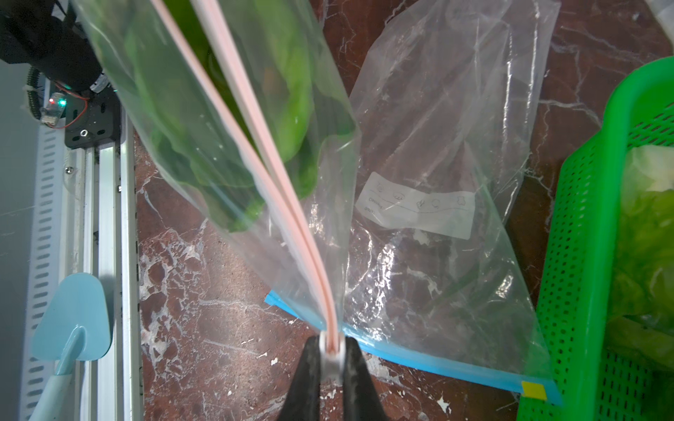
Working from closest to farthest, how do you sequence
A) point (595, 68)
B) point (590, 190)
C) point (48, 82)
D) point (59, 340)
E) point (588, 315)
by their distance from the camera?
point (588, 315) < point (590, 190) < point (59, 340) < point (595, 68) < point (48, 82)

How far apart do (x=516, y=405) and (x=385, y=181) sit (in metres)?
0.247

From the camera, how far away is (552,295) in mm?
216

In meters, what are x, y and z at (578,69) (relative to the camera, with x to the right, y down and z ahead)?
(0.314, -0.168, 0.297)

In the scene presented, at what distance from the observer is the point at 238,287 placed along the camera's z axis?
27.3 centimetres

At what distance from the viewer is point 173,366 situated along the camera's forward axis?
26.1 cm

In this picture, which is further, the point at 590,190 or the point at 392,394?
the point at 392,394

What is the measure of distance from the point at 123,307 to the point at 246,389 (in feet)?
0.566

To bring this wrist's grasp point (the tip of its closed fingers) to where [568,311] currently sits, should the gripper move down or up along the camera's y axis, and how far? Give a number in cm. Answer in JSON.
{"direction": "down", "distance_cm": 2.3}

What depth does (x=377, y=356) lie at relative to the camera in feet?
0.748

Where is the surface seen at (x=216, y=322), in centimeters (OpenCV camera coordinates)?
(-12.7, 11.7, 26.7)

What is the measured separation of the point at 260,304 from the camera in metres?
0.268

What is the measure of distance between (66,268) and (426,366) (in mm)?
420

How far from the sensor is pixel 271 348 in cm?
25.8

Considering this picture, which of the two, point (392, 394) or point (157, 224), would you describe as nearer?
point (392, 394)

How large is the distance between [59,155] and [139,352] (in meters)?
0.276

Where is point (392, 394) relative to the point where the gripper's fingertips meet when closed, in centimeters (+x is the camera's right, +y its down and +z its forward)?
(6.4, 12.3, 14.6)

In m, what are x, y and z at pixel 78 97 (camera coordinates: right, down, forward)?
(-0.347, -0.148, 0.326)

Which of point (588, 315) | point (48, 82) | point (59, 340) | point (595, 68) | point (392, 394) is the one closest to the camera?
point (588, 315)

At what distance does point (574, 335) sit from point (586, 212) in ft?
0.329

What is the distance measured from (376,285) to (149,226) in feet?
0.938

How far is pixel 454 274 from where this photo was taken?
0.259 m

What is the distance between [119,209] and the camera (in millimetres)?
309

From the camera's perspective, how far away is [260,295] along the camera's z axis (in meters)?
0.269

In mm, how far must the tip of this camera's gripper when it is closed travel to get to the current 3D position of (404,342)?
190

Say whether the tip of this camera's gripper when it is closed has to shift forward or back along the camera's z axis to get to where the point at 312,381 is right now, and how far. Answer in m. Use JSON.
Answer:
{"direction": "back", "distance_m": 0.026}
